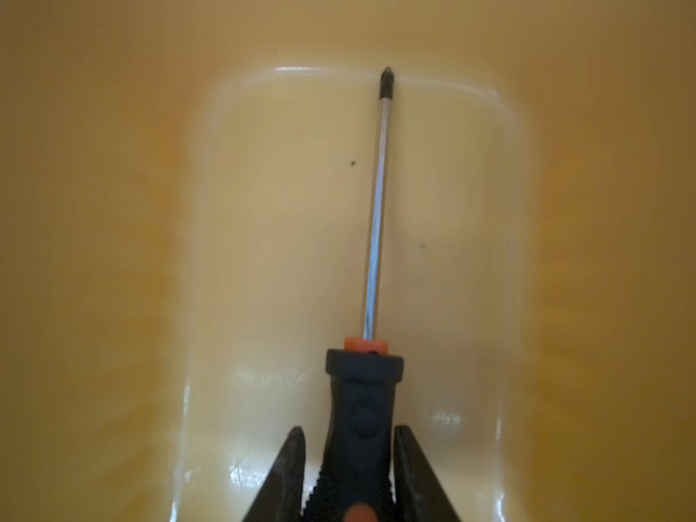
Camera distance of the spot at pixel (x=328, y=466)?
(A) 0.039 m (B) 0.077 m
B

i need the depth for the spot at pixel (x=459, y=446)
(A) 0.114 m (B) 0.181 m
A

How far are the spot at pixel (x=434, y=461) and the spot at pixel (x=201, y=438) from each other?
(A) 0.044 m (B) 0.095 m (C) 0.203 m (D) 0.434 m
B

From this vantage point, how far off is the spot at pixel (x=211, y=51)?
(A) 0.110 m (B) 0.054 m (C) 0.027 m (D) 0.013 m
A

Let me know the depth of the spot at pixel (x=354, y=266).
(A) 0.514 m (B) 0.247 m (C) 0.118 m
C

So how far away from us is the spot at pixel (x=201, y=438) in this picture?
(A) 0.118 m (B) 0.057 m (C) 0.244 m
A

